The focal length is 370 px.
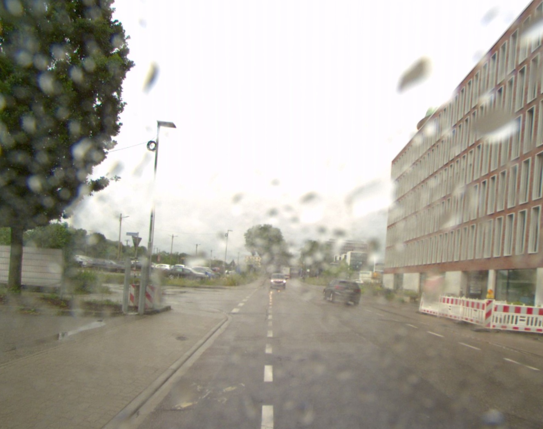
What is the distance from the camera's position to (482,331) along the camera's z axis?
1266cm

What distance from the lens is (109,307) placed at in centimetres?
1211

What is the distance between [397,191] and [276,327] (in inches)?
1974

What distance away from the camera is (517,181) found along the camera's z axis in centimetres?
2637

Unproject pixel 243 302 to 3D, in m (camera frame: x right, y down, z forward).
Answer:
(-1.57, 4.99, 20.55)

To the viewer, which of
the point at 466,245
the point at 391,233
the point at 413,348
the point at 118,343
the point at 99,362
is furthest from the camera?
the point at 391,233

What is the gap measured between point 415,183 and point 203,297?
116 feet

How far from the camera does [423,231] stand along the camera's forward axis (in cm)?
4334

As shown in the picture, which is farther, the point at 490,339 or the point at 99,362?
the point at 490,339

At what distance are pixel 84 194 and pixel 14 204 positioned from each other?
176cm

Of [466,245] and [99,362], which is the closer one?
[99,362]

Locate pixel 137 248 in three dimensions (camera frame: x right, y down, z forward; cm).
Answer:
(-679, 181, 1918)

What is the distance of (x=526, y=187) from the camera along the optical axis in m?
25.0

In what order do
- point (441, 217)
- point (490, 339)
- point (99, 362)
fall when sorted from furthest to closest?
point (441, 217), point (490, 339), point (99, 362)

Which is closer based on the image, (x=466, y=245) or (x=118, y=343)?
(x=118, y=343)

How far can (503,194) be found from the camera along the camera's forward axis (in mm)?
27587

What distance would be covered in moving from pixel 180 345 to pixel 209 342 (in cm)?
79

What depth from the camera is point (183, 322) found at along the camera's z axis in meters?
11.1

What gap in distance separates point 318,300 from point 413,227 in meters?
29.7

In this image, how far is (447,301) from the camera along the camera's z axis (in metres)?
16.7

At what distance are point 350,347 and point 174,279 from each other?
96.5 ft

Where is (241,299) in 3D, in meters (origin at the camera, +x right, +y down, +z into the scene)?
(-1.82, 5.28, 22.37)

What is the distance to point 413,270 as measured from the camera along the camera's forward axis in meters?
44.7
